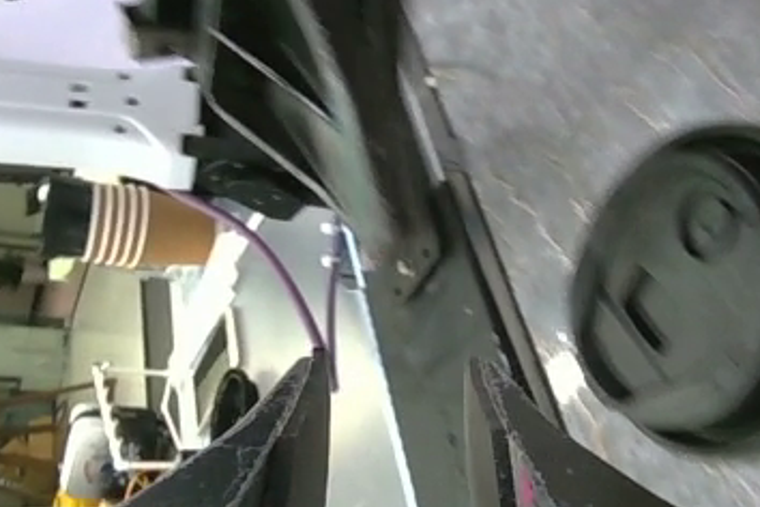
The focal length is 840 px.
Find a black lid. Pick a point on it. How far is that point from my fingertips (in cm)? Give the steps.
Where the fingertips would meet: pixel (397, 377), depth ≈ 14.9 cm
Black lid: pixel (720, 288), depth ≈ 20.0 cm
Forward = object depth - fingertip depth = 20.0 - 14.9 = 5.1 cm
Right of the fingertips ≈ 7.6 cm
Down from the fingertips ≈ -1.4 cm
Straight-line distance = √(forward² + right² + down²) = √(5.1² + 7.6² + (-1.4)²) = 9.3 cm
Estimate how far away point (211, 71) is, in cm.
24.2
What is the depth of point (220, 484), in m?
0.089
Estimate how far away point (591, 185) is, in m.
0.412
